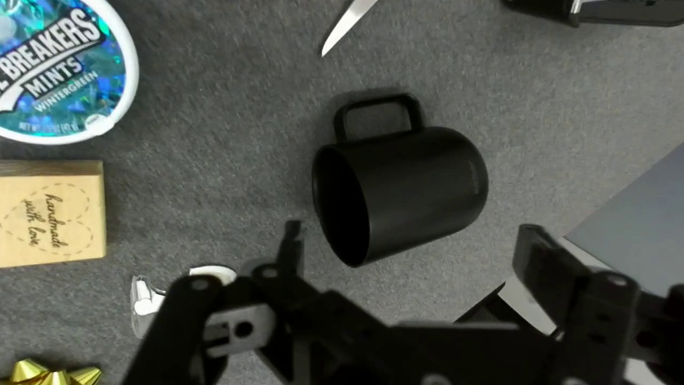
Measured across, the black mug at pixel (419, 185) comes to 11.9 cm.
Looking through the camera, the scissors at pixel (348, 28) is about 24.8 cm away.
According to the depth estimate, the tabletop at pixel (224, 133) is 24.8 cm from the camera.
